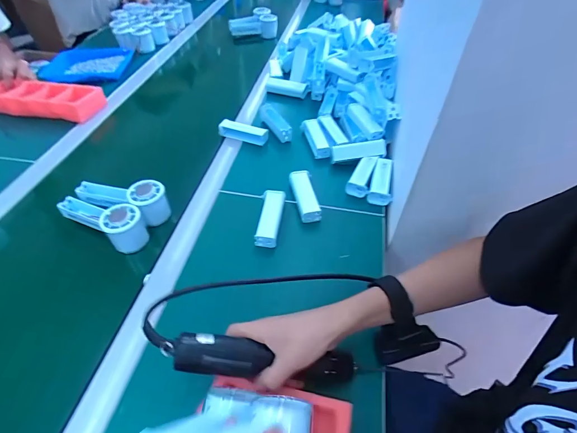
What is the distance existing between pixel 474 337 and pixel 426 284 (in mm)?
104

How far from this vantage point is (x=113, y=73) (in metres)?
0.94

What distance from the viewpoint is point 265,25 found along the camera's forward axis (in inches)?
46.79

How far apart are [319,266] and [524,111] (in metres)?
0.41

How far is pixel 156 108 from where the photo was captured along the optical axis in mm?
1540

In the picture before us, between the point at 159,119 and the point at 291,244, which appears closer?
the point at 291,244

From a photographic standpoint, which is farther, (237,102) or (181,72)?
(237,102)

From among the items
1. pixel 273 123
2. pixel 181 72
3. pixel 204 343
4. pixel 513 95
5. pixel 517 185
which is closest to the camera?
pixel 204 343

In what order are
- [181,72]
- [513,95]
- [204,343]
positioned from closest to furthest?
[204,343], [513,95], [181,72]

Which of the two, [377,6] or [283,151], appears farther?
[377,6]

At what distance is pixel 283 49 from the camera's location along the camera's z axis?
3.467 ft

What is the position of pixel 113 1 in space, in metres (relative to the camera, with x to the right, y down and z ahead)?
(-0.823, -1.013, 1.551)

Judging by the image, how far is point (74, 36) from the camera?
151.5 centimetres

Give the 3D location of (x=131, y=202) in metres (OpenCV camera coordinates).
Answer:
(-0.247, -0.022, 0.519)

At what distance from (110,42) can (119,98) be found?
0.47 metres

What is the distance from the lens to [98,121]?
31.99 inches

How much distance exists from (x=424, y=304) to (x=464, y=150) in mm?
312

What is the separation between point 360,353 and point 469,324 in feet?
0.48

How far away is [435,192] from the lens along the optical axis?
1.624 feet

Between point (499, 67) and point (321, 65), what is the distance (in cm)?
49.2

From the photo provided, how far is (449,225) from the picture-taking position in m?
0.52

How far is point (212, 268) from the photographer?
1.946 ft

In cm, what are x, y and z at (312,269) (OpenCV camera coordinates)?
(4.5, 9.8, 60.3)
